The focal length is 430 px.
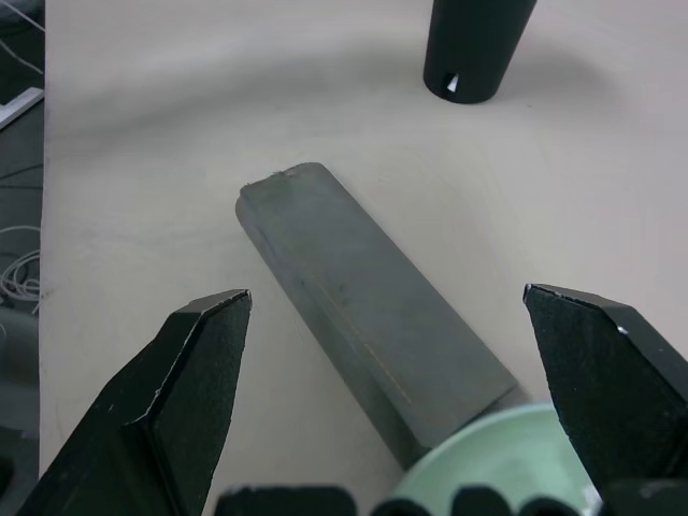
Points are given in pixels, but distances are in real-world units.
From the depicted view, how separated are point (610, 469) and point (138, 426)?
70mm

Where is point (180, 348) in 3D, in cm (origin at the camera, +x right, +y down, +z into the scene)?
(-2.3, 1.3, 6.1)

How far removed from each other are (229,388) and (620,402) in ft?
0.22

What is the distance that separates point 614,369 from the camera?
0.07m

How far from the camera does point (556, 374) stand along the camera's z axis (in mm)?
81

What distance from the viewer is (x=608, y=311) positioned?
0.07 metres

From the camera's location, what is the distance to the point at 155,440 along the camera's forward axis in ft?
0.18

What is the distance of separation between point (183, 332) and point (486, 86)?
239mm

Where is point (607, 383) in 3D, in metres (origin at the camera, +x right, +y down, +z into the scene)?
(0.042, 0.020, 0.066)

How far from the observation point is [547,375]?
0.09 meters

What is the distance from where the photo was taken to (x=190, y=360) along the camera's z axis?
6.2cm

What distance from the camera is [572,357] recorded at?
0.248ft

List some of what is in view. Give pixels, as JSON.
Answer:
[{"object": "case", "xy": [371, 312]}]

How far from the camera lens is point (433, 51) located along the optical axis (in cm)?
24.2
